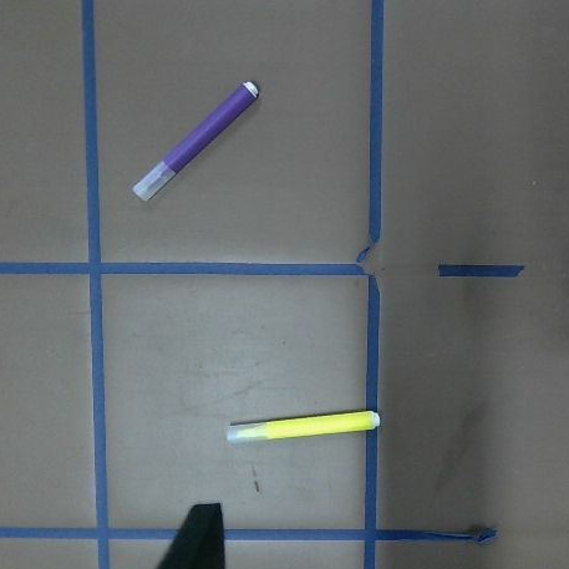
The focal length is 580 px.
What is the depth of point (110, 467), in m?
0.510
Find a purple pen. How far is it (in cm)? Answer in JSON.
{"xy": [245, 94], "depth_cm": 47.4}
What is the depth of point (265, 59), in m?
0.482
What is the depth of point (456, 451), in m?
0.513
